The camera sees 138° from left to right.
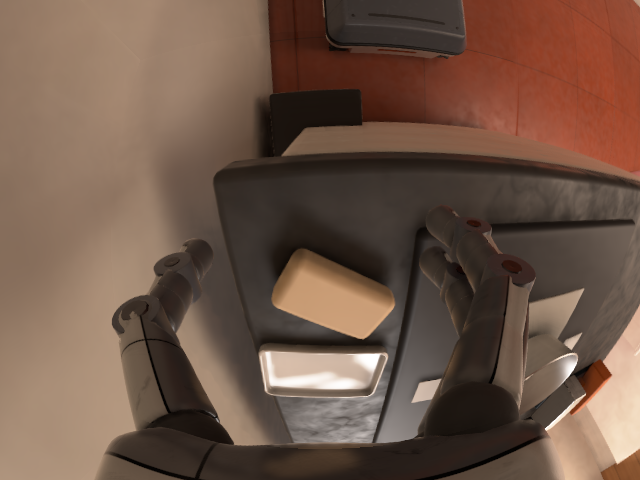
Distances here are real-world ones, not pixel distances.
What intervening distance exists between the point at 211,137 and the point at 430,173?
32.3 centimetres

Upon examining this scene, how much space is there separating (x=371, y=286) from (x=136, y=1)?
0.338 m

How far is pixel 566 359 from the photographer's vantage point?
229 mm

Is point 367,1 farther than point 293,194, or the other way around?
point 367,1

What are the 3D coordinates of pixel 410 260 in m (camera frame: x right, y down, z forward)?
(0.073, 0.017, 0.207)

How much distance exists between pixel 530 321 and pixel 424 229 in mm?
202

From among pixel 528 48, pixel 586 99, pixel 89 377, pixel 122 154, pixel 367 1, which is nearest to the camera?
pixel 89 377

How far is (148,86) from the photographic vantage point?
19.0 centimetres

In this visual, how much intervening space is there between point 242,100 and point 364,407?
2.032 ft

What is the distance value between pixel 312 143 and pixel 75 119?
0.759 feet

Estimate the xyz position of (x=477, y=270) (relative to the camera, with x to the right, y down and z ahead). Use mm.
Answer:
(52, 10, 77)

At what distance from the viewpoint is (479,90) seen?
87.0 centimetres

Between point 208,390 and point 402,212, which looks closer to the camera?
point 402,212

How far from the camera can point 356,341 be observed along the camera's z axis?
249 mm

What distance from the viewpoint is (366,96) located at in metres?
0.908

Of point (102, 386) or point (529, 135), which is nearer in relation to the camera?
point (102, 386)

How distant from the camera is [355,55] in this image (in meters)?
0.833

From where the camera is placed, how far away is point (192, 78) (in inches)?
10.95

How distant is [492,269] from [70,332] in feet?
0.709

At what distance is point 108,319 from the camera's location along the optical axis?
0.479 feet

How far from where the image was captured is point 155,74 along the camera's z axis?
7.75 inches

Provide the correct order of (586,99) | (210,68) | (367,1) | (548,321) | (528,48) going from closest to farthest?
(548,321) → (210,68) → (367,1) → (528,48) → (586,99)

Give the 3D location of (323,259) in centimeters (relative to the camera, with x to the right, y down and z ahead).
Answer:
(0.3, 1.4, 19.4)
